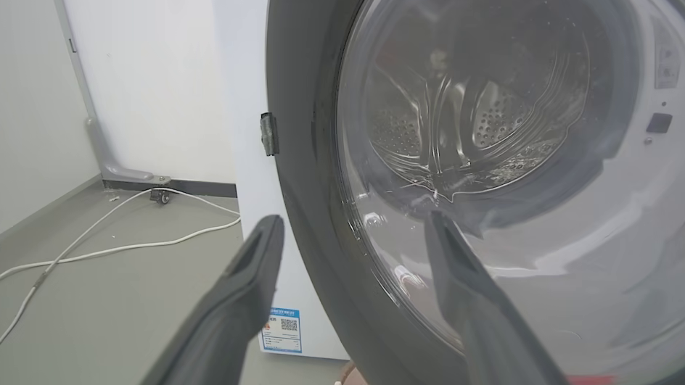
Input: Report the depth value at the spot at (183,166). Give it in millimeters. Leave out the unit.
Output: 1171
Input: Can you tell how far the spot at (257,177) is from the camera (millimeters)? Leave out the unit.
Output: 464
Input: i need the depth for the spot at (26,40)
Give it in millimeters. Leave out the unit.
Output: 902
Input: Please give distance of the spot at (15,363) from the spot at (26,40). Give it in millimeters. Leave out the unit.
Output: 749
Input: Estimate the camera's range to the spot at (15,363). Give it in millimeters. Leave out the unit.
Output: 663
